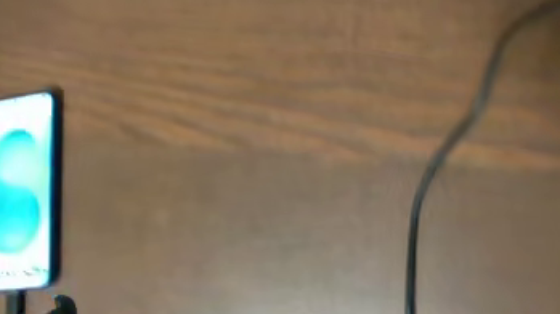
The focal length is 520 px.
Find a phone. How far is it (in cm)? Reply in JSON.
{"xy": [18, 258], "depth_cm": 40.2}
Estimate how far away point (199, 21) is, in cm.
41.2
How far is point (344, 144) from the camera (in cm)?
36.6
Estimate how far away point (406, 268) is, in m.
0.341
